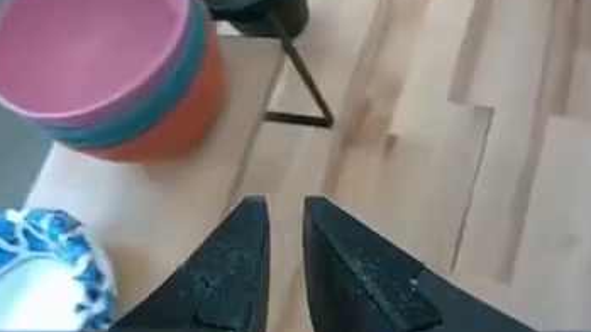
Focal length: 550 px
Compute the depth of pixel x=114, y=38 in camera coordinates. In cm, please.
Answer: Approximately 41.1 centimetres
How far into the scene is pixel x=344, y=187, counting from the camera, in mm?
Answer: Approximately 536 millimetres
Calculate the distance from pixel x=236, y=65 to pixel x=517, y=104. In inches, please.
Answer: Approximately 10.3 inches
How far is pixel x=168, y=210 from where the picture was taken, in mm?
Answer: Approximately 408 millimetres
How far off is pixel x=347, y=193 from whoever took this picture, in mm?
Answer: Approximately 532 millimetres
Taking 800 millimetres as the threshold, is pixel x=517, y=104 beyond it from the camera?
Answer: No
